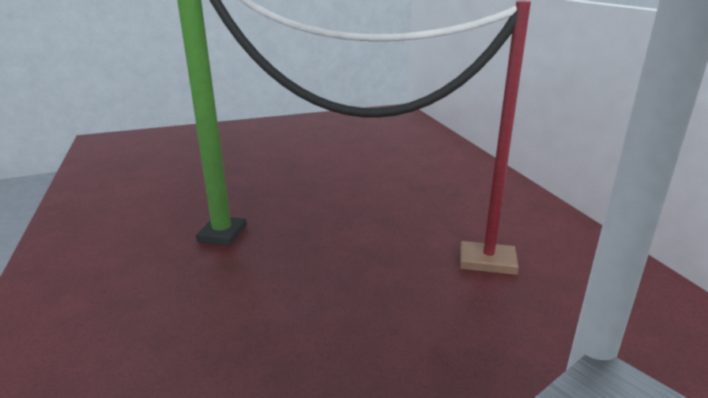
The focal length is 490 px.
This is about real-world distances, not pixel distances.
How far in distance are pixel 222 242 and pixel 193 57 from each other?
10.05 inches

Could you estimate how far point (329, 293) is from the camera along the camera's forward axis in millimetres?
608

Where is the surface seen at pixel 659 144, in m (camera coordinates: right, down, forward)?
(0.119, -0.021, 0.192)

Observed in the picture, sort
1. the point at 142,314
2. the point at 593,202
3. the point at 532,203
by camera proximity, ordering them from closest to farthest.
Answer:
the point at 142,314 → the point at 593,202 → the point at 532,203

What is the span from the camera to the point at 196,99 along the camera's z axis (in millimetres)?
632

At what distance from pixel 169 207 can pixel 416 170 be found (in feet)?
1.477

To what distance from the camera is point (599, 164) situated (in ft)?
2.443

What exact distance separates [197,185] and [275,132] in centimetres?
31.3

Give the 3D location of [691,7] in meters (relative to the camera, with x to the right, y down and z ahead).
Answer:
(0.117, -0.066, 0.171)

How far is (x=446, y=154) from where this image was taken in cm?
102.5

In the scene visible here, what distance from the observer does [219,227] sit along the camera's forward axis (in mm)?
715

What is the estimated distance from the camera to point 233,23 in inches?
23.24

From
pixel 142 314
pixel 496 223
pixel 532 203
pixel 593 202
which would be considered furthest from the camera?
pixel 532 203

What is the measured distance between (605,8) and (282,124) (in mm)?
744

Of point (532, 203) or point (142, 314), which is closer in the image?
point (142, 314)

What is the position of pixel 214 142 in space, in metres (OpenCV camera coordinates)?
(-0.187, -0.076, 0.661)

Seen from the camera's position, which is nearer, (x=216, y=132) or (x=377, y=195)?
(x=216, y=132)

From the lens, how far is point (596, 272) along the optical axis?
0.229m

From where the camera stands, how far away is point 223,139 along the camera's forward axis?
1115mm

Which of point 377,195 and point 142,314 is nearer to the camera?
point 142,314

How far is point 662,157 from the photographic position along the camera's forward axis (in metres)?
0.194

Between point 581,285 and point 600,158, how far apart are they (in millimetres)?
225
